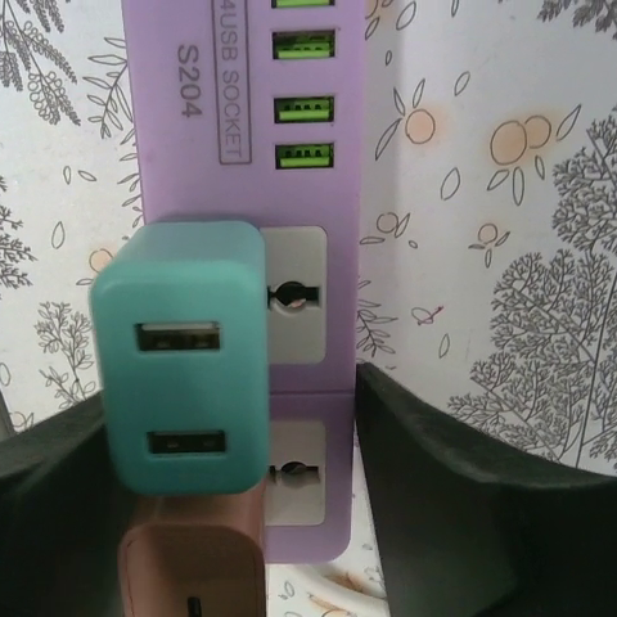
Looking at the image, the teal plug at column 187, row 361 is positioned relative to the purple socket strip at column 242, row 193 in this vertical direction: down.
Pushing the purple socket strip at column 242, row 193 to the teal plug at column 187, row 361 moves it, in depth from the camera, closer
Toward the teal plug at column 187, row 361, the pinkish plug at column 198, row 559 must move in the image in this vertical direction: up.
